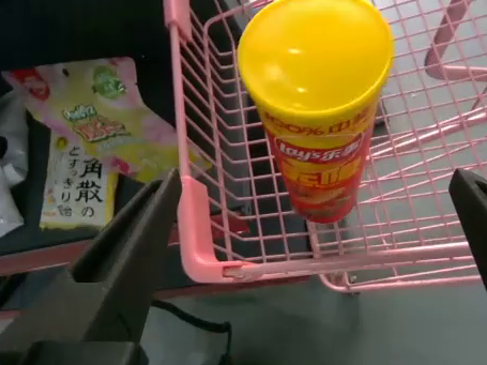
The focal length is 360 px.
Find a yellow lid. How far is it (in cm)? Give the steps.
Pixel: (315, 48)
Edges: (239, 57), (391, 57)
Apparent size = 391 - 239 = 152 px
Actual size ≈ 7.1 cm
Distance from the camera = focal length · actual size / apparent size = 360 · 7.1 / 152 = 16.8 cm
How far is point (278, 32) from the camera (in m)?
0.171
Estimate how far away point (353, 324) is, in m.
0.845
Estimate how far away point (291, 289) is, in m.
0.902
